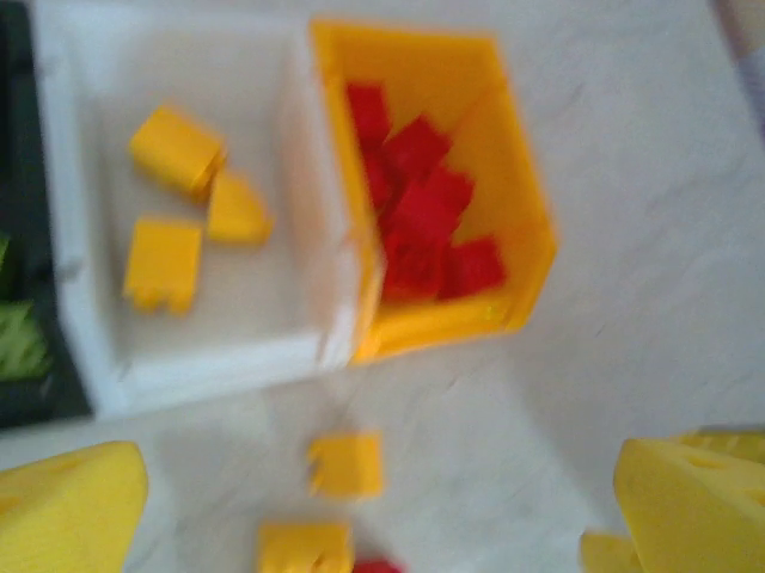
how far forward along the tool axis is the yellow brick seen at (x=163, y=265) relative to the finger tips
Answer:
14.6 cm.
Need the left-right offset of the yellow brick seen at (x=163, y=265) wrt the fingertips.
Answer:
Left: 10.6 cm.
Quick one: depth of the green brick seen at (x=25, y=358)?
Answer:
21.3 cm.
Which way, and how far, should the hand shift sideways to be centered on the green brick seen at (x=25, y=358)?
Answer:
Left: 16.1 cm.
